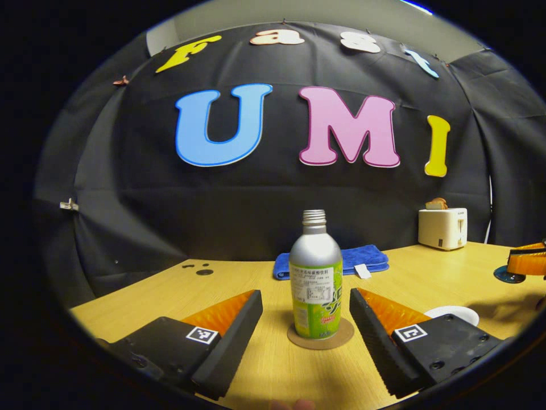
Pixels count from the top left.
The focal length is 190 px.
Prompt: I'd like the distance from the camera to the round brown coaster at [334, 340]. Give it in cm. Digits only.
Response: 17.6

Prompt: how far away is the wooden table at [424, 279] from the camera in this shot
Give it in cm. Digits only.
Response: 28.1

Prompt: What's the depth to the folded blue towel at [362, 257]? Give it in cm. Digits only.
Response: 48.0

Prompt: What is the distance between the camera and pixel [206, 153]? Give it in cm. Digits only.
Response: 47.7

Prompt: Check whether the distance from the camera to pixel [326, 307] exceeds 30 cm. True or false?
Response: false

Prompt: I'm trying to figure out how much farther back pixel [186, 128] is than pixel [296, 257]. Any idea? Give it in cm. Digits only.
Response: 27.7

